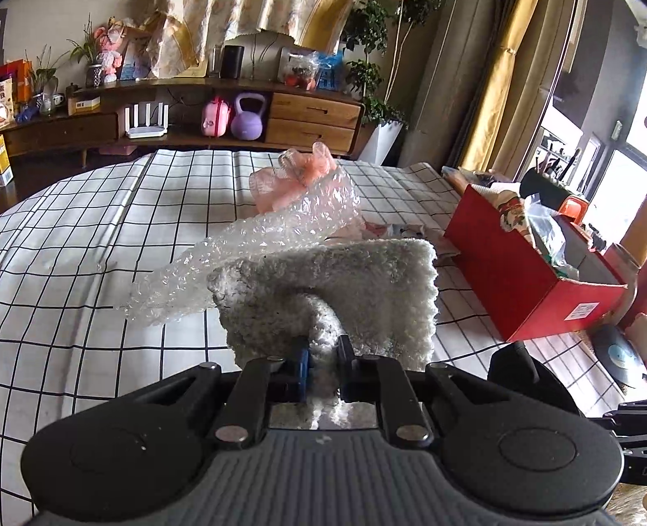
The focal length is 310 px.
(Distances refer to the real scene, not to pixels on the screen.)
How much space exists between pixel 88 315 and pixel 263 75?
6.010 feet

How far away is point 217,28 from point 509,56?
1.62 meters

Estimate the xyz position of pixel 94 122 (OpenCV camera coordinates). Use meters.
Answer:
(-1.227, -0.762, 1.182)

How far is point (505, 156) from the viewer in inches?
61.73

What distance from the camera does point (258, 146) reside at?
1.58 meters

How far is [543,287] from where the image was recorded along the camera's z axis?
0.885 feet

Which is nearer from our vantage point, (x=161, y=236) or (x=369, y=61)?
(x=161, y=236)

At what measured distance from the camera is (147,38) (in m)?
1.18

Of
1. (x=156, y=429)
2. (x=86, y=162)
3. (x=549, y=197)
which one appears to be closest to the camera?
(x=156, y=429)

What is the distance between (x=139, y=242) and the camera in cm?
31.3

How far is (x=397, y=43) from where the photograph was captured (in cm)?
143.8

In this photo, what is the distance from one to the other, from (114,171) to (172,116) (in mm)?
1461

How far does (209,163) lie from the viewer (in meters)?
0.50

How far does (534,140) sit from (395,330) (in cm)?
191.2

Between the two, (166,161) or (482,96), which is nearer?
(166,161)

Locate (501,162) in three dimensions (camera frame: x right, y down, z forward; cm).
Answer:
(109.3, -62.1, 159.9)

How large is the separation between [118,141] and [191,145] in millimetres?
453

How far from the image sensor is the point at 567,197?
0.53 meters

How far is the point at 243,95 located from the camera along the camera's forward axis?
4.686 ft

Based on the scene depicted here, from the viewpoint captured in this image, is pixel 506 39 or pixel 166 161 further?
pixel 506 39

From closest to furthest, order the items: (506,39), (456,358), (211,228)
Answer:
(456,358) < (211,228) < (506,39)

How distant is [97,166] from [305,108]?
1.23 metres

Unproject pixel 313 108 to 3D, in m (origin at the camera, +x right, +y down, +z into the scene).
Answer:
(-0.051, -0.831, 1.509)
